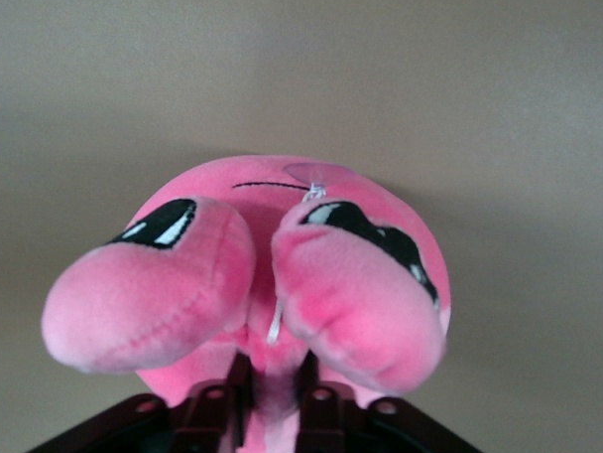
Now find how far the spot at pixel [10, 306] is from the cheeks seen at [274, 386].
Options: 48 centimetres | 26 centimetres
26 centimetres
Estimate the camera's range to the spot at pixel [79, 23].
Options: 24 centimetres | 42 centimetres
24 centimetres
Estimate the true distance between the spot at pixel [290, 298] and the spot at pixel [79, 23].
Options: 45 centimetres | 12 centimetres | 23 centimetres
23 centimetres
